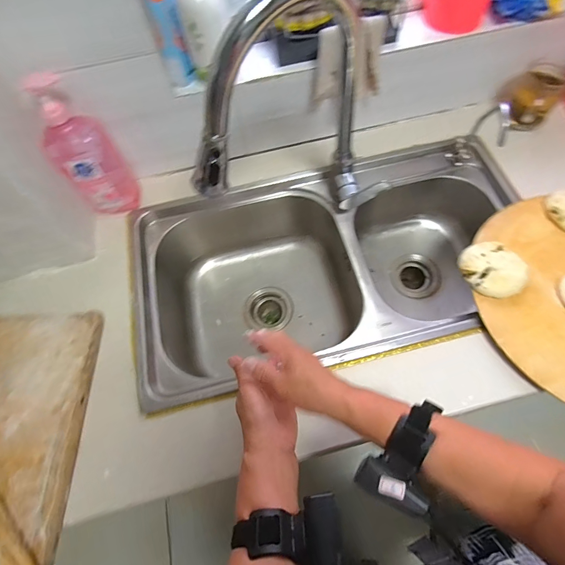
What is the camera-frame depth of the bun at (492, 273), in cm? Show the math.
Edges: (459, 269), (528, 269)
True size parallel to the image plane ~ 11.5 cm
Size in the image = 528 - 459 = 69 px
Focal length ~ 360 px
Depth = focal length * true size / size in the image = 360 * 11.5 / 69 = 60.0 cm
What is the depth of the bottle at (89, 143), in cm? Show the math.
Edges: (25, 79), (131, 211)
True size parallel to the image plane ~ 29.3 cm
Size in the image = sqrt((131 - 25)**2 + (211 - 79)**2) = 169 px
Depth = focal length * true size / size in the image = 360 * 29.3 / 169 = 62.4 cm
